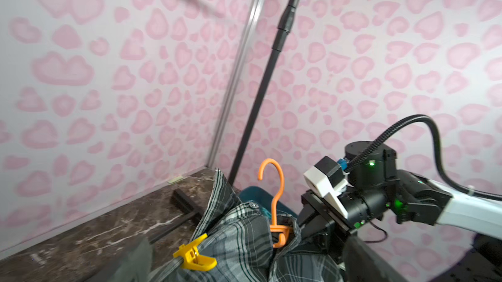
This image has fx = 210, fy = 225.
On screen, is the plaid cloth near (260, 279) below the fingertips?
Yes
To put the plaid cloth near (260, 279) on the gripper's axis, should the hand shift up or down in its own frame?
Down
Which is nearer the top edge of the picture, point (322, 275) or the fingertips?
The fingertips
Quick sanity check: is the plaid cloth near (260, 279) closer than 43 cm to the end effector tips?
Yes
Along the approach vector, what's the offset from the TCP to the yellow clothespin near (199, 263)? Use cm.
5.7 cm
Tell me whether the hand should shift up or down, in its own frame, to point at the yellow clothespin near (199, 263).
Down
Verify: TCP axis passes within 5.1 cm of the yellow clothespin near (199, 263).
No
